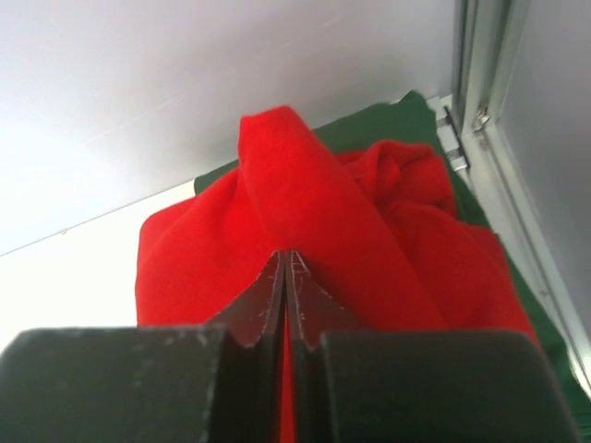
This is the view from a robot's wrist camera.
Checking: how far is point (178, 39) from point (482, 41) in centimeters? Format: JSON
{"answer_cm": 17.2}
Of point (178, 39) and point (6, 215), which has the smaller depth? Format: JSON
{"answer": "point (178, 39)"}
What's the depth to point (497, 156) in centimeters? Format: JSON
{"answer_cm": 28.3}
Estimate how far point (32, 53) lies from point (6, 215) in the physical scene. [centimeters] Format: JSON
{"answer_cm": 22.8}
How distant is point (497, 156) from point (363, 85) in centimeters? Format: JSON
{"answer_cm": 12.3}
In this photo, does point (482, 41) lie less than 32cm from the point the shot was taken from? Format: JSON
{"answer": true}
